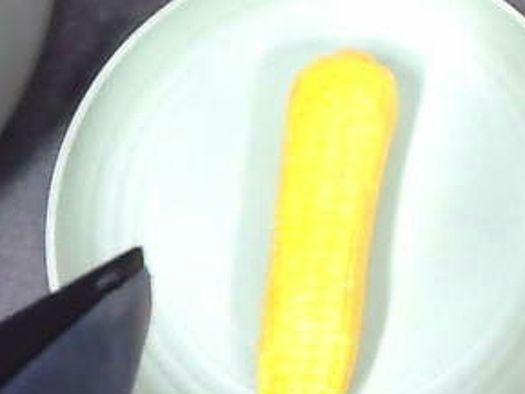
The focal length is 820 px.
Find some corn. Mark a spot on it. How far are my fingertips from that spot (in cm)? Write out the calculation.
Where the fingertips would meet: pixel (375, 268), depth ≈ 13.4 cm
Corn: pixel (344, 102), depth ≈ 28.3 cm
Forward = object depth − fingertip depth = 28.3 − 13.4 = 14.9 cm
Right of the fingertips ≈ -1.1 cm
Down from the fingertips ≈ -2.9 cm
Total distance = √(forward² + right² + down²) = √(14.9² + (-1.1)² + (-2.9)²) = 15.2 cm
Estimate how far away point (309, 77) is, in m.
0.290
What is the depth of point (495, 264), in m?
0.302
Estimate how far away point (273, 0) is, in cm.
32.0
